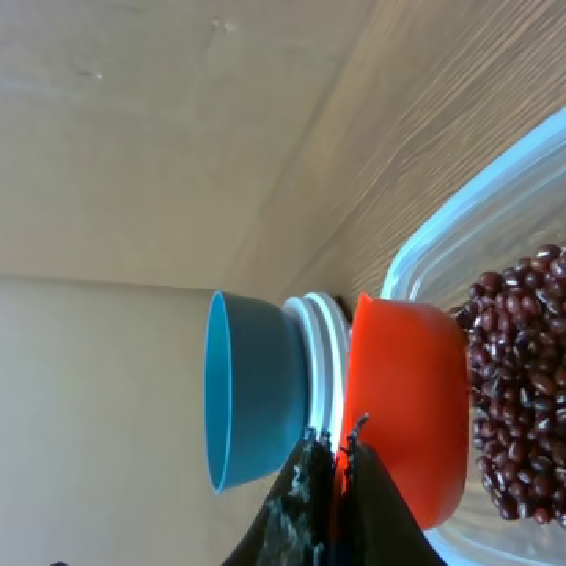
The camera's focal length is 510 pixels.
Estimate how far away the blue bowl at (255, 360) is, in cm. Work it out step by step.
Physical size: about 14.1 cm
Edge pixels: (256, 299), (256, 478)
Size in the image = 478 - 299 = 179 px
Distance from the camera = focal length * physical size / size in the image = 510 * 14.1 / 179 = 40.2 cm
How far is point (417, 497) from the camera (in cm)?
10.9
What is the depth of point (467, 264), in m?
0.19
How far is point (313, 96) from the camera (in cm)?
54.4
